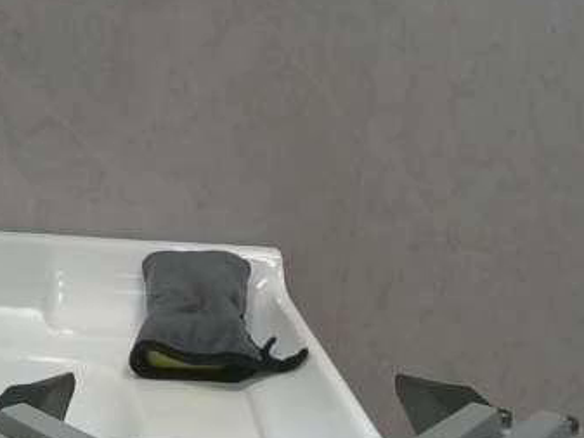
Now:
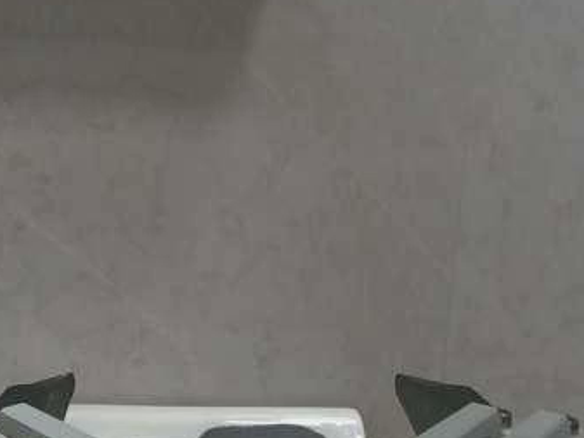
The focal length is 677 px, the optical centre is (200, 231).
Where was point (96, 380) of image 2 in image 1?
[55, 214]
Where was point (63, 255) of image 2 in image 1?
[32, 103]
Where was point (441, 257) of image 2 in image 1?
[354, 123]
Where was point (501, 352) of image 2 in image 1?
[402, 210]
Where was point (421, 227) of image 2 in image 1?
[339, 97]
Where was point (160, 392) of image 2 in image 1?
[112, 228]
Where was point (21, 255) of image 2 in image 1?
out of view
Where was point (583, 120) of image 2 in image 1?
[478, 11]
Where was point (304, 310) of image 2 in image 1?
[237, 164]
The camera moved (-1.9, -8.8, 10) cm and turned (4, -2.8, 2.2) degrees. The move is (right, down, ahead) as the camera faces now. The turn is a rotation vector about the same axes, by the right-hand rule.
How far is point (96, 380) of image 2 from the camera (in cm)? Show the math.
In image 1: (55, 214)
Lens distortion: small
Corrected for the turn = (55, 214) rotated by (-4, 2.8, -2.2) degrees = (90, 266)
Disparity in y = 266 - 380 = -114 px
Pixels from centre = 266 - 231 = 35 px
Depth = (focal length * move down - pixels from centre * move ahead) / disparity = (677 * (-8.8) - 35 * 10) / (-114) = (-5957.6 - 350) / (-114) = -6307.6 / (-114) = 55.3 cm
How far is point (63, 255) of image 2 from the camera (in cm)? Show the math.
In image 1: (32, 103)
Lens distortion: small
Corrected for the turn = (32, 103) rotated by (-4, 2.8, -2.2) degrees = (64, 158)
Disparity in y = 158 - 255 = -97 px
Pixels from centre = 158 - 231 = -73 px
Depth = (focal length * move down - pixels from centre * move ahead) / disparity = (677 * (-8.8) - (-73) * 10) / (-97) = (-5957.6 - (-730)) / (-97) = -5227.6 / (-97) = 53.9 cm
